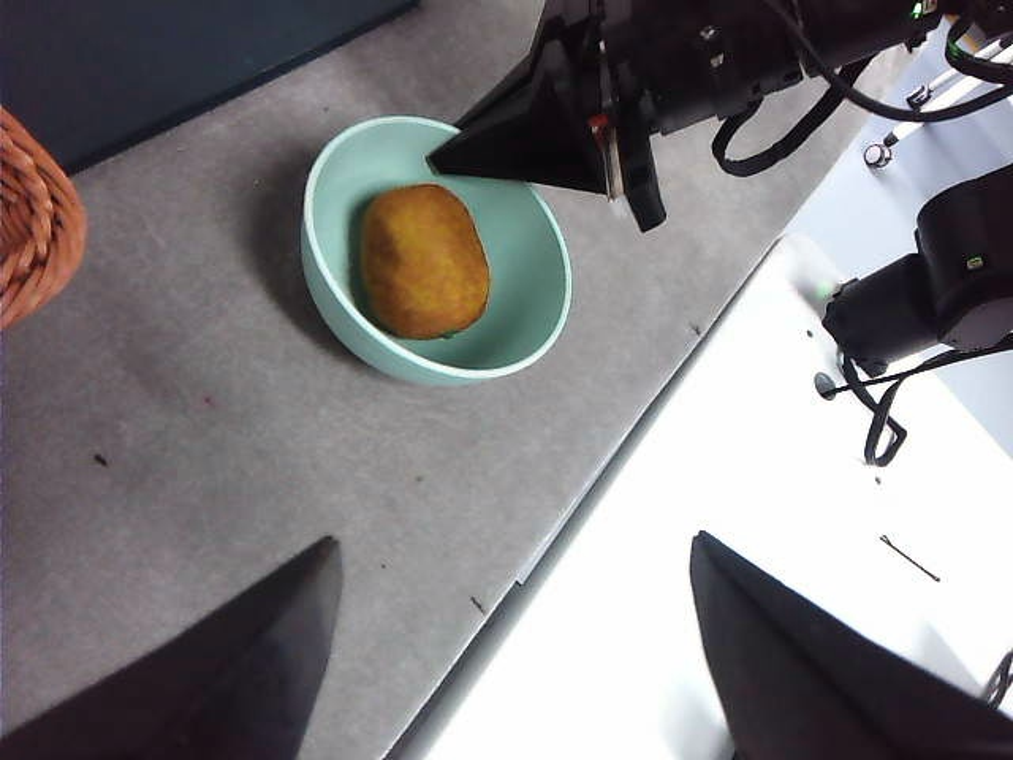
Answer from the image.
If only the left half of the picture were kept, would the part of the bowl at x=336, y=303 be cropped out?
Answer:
no
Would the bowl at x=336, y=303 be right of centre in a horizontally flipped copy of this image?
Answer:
yes
